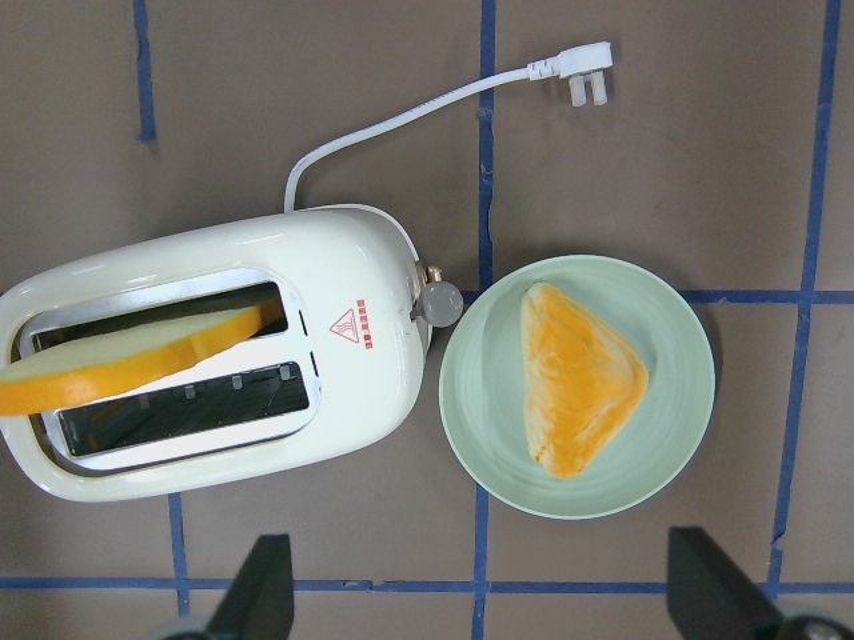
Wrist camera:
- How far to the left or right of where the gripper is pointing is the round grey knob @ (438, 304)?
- Left by 0.009 m.
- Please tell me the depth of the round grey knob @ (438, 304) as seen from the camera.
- 0.318 m.
